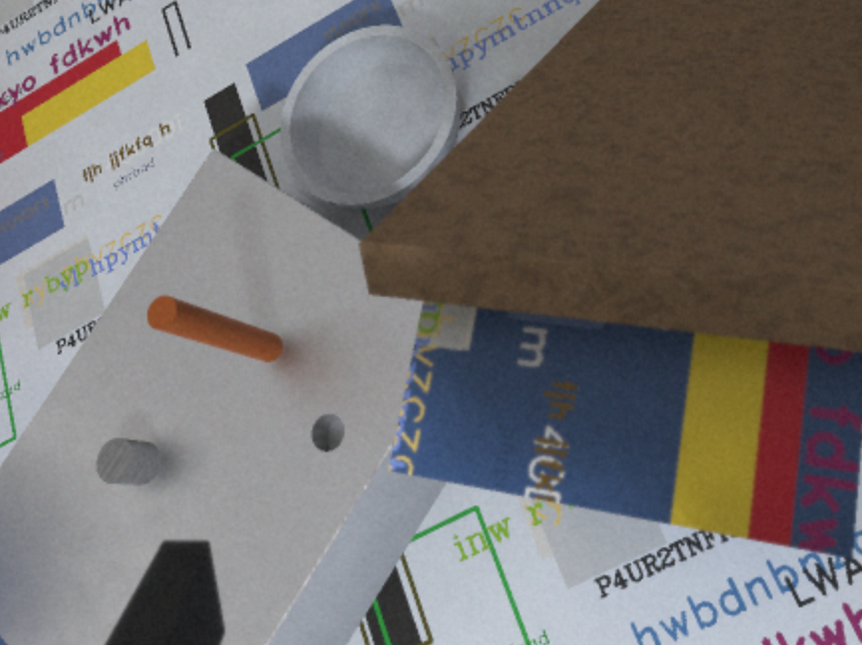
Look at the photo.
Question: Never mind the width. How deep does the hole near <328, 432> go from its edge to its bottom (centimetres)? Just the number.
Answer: 1

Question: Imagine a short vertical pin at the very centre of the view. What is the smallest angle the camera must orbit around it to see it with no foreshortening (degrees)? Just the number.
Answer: 64

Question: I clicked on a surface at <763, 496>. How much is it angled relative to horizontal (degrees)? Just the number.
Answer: 0

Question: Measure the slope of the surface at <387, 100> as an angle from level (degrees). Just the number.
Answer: 0

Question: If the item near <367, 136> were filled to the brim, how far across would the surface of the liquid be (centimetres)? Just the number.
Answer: 7

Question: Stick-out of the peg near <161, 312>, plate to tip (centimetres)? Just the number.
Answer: 5

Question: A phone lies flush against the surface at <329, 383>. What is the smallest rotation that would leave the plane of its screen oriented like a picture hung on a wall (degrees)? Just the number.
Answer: 90

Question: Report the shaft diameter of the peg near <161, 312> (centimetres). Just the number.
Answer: 1

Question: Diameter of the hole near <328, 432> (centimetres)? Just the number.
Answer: 1

